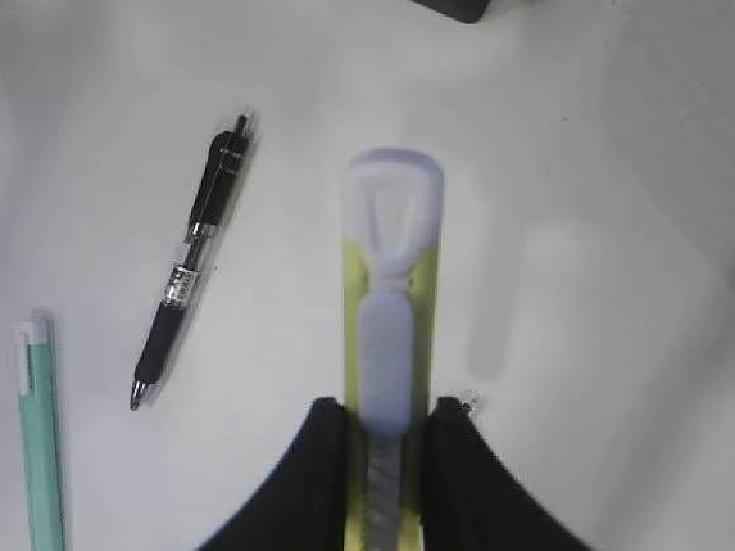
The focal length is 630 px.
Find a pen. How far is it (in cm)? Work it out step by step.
Position in the image: (230, 144)
Edge pixels: (131, 408), (241, 116)
Apparent size = sqrt((241 - 131)^2 + (408 - 116)^2) = 312 px
Actual size: about 14.6 cm
Depth = focal length * actual size / apparent size = 630 * 14.6 / 312 = 29.5 cm
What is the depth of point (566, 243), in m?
0.245
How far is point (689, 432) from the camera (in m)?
0.231
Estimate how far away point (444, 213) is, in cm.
26.0
